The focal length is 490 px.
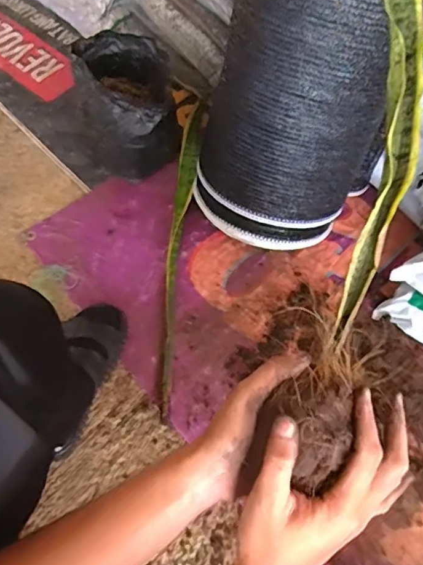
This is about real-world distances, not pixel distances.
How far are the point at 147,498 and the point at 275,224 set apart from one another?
504 millimetres

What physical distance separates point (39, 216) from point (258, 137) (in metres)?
0.434

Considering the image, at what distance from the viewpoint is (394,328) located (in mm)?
835

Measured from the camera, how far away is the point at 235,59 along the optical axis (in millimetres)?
673

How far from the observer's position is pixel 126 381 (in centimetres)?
75.7

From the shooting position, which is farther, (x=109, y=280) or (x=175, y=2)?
(x=175, y=2)

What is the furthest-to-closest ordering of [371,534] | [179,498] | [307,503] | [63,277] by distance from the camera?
[63,277] → [371,534] → [179,498] → [307,503]

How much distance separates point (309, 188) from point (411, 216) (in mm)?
297

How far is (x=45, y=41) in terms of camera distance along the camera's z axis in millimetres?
1066

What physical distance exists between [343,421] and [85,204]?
26.92 inches

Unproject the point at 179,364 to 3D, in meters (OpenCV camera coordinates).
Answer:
(-0.051, 0.126, 0.771)

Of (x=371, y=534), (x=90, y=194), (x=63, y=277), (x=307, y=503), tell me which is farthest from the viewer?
(x=90, y=194)

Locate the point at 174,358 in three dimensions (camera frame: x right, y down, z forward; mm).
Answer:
(-58, 118, 773)

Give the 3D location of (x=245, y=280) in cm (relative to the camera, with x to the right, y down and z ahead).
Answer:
(5.9, -0.4, 85.7)

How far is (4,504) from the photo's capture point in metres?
0.372

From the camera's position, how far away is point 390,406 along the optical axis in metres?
0.346

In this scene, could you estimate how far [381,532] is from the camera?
2.293ft

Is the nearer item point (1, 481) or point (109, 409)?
point (1, 481)

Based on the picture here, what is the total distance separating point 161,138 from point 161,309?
0.987 feet

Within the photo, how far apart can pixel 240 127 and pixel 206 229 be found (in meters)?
0.241

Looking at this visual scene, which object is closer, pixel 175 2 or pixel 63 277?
pixel 63 277

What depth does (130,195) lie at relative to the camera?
89.2cm

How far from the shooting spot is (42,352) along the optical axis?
1.635 ft
